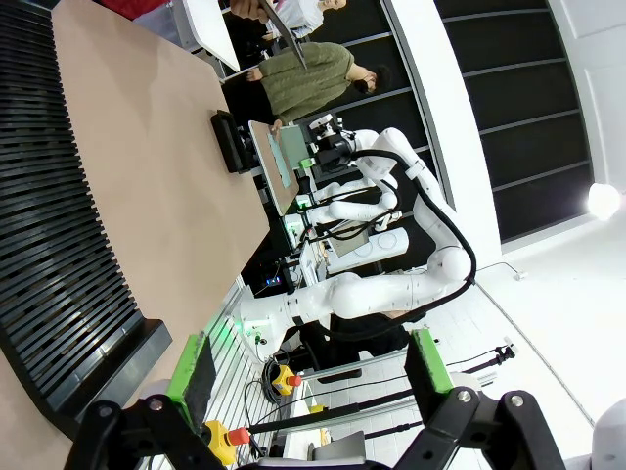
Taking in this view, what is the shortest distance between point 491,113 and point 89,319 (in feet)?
17.432

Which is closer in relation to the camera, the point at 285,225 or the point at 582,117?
the point at 285,225

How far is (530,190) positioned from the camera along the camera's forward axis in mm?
4717

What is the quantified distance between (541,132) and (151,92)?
5.565 meters

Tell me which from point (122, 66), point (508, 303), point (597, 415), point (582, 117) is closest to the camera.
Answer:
point (122, 66)

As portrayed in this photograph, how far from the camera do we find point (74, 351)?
0.814 feet

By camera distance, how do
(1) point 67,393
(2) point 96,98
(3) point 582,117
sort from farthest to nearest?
1. (3) point 582,117
2. (2) point 96,98
3. (1) point 67,393

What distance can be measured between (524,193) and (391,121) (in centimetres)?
234.3

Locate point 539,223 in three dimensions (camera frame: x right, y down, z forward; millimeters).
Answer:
(3624, -264, 4872)

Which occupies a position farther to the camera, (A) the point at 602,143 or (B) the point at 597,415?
(A) the point at 602,143

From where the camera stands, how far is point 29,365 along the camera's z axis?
195 mm

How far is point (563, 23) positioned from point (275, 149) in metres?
5.067

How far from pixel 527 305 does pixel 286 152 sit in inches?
125.45

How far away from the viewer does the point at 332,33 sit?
4.267 m

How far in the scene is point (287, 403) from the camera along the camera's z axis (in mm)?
1112

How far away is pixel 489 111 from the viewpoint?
439.7 centimetres

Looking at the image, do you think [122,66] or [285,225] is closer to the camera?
[122,66]

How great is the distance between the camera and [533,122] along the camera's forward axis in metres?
4.403

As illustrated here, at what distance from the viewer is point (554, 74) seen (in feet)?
13.548

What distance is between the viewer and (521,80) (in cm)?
421.5

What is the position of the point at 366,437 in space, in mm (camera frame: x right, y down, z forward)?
(241, 884, 1416)

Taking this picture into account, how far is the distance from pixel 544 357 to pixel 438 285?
104.80 inches

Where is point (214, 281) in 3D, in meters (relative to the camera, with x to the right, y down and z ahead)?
(-0.185, 0.078, 0.649)
